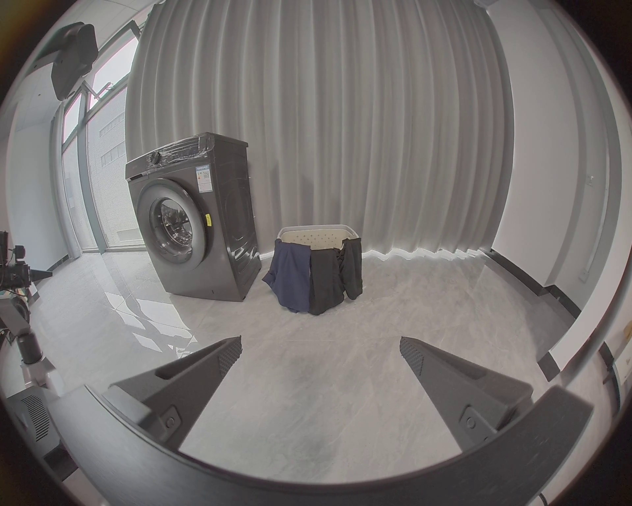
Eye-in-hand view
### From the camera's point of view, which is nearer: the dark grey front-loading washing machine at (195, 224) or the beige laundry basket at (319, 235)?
dark grey front-loading washing machine

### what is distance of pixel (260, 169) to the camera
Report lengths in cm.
110.6

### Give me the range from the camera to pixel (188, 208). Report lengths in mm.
625

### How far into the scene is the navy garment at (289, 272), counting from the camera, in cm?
73.2

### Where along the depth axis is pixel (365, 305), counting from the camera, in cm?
88.8

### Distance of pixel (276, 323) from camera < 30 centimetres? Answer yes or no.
No

